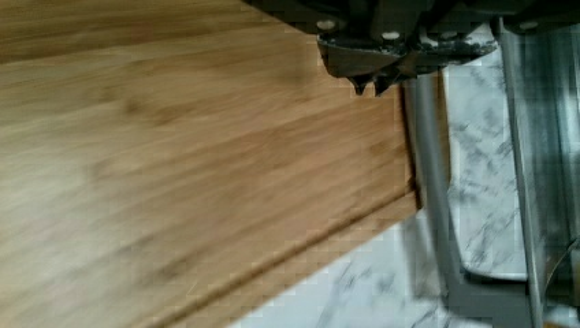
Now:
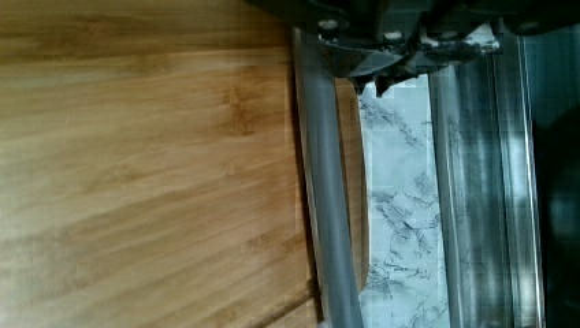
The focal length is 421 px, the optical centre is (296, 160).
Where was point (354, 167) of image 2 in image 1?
[439, 98]
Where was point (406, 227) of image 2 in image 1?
[477, 152]
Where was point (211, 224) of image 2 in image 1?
[348, 132]
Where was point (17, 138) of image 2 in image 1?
[248, 72]
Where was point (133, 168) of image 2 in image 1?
[304, 93]
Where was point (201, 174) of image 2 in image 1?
[341, 98]
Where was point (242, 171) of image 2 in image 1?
[365, 98]
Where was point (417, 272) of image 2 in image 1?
[487, 189]
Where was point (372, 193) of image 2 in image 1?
[450, 123]
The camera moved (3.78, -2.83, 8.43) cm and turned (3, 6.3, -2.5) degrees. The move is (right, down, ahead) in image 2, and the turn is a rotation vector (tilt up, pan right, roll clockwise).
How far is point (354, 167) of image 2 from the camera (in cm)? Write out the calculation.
Match in image 1: (439, 98)
Lens distortion: small
With the camera's turn undone = (439, 98) rotated by (-3, -6.3, 2.5) degrees = (390, 127)
Parallax in y = 127 - 167 = -40 px
Pixels from centre = 127 - 160 = -33 px
Depth = (focal length * move down - pixels from centre * move ahead) / parallax = (421 * (-2.83) - (-33) * 8.43) / (-40) = (-1191.43 - (-278.19)) / (-40) = -913.24 / (-40) = 22.8 cm
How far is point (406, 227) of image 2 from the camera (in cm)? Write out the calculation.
Match in image 1: (477, 152)
Lens distortion: small
With the camera's turn undone = (477, 152) rotated by (-3, -6.3, 2.5) degrees = (424, 181)
Parallax in y = 181 - 227 = -46 px
Pixels from centre = 181 - 160 = 21 px
Depth = (focal length * move down - pixels from centre * move ahead) / parallax = (421 * (-2.83) - 21 * 8.43) / (-46) = (-1191.43 - 177.03) / (-46) = -1368.46 / (-46) = 29.7 cm
